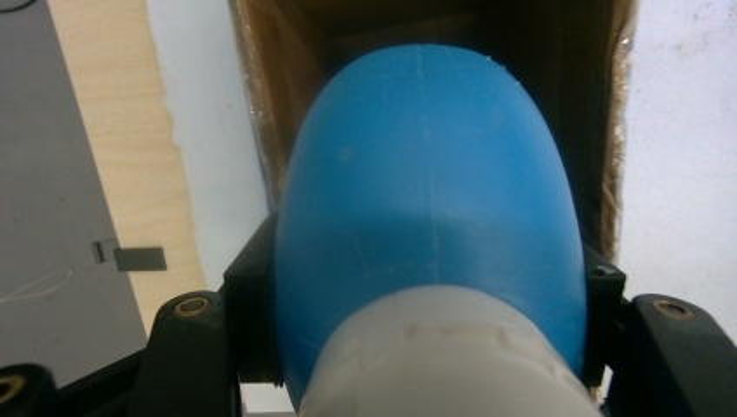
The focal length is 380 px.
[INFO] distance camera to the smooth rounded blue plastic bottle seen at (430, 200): 69 mm
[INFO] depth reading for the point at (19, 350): 1178 mm
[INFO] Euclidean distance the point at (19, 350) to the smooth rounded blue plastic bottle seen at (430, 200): 1628 mm
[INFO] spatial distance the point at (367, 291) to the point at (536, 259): 32 mm
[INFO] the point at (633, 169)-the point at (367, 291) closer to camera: the point at (367, 291)
